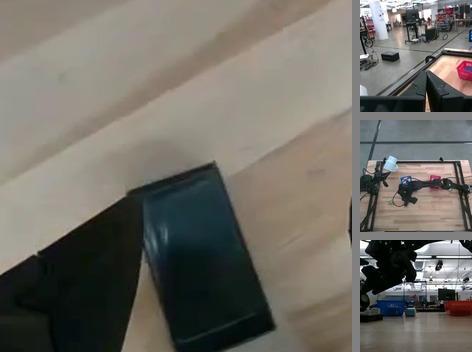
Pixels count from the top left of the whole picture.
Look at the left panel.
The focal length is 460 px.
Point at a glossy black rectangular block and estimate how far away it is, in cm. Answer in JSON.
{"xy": [197, 260], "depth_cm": 15.7}
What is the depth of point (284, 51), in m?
0.202
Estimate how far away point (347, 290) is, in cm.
17.3
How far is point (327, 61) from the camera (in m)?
0.202
